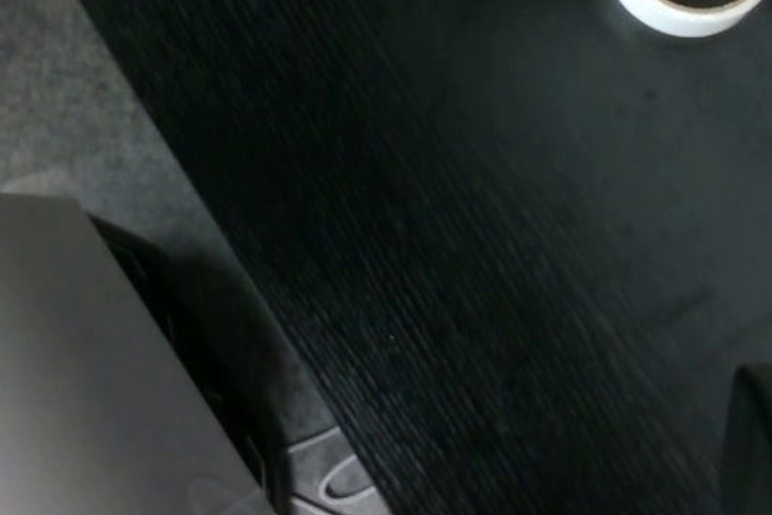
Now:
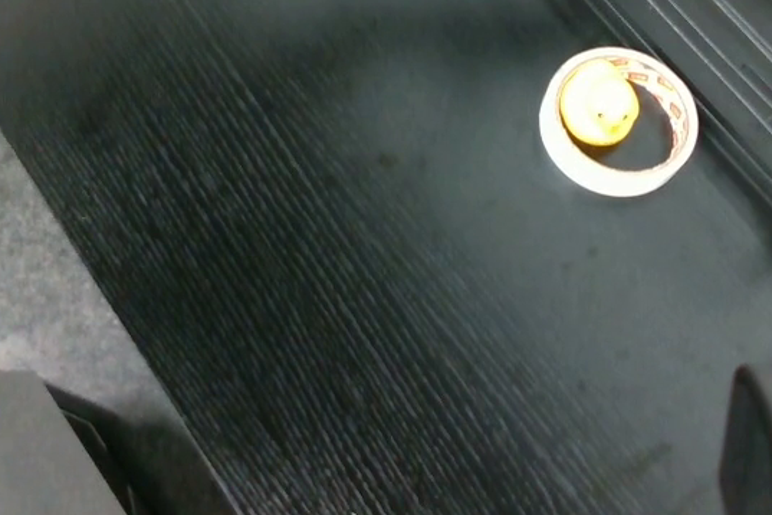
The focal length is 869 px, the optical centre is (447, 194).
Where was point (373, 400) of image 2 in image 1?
[416, 231]
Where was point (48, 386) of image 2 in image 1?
[88, 214]
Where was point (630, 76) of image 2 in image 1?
out of view
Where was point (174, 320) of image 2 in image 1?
[218, 140]
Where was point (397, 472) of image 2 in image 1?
[438, 301]
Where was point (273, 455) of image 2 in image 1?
[315, 277]
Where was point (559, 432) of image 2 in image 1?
[602, 273]
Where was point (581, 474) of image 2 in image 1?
[621, 314]
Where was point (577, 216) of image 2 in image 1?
[636, 56]
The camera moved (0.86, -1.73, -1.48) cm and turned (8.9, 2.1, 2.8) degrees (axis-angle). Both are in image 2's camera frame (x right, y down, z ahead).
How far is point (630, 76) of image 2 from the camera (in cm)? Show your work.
Match in image 1: out of view, so can't triangulate
Depth by eye ≈ 54.4 cm
